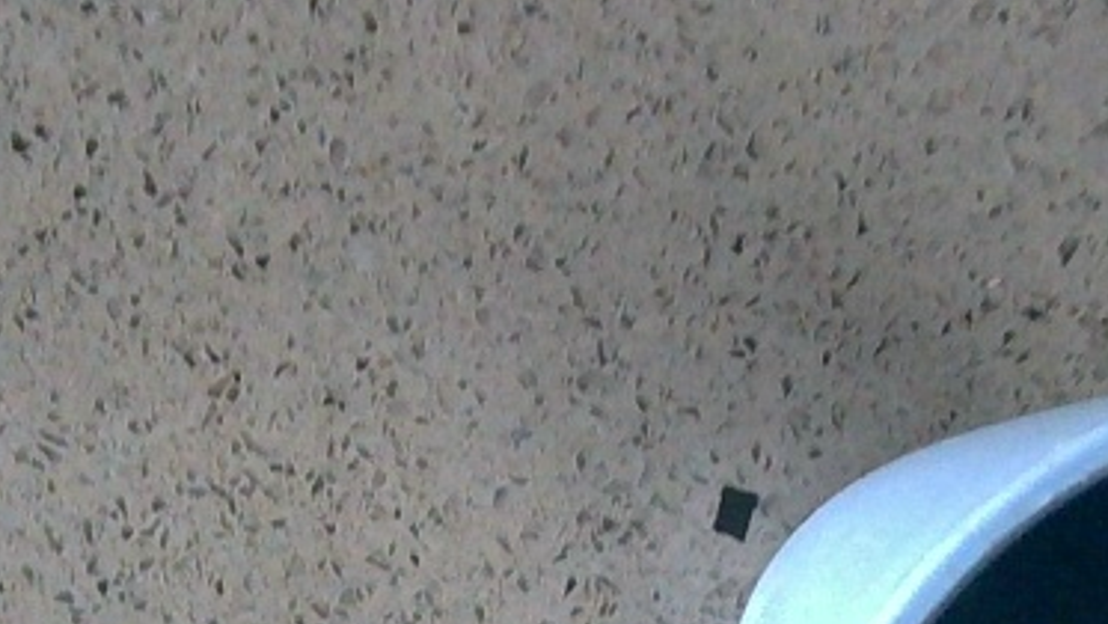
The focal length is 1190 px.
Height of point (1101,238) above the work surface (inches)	0.0
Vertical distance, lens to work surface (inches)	7.1
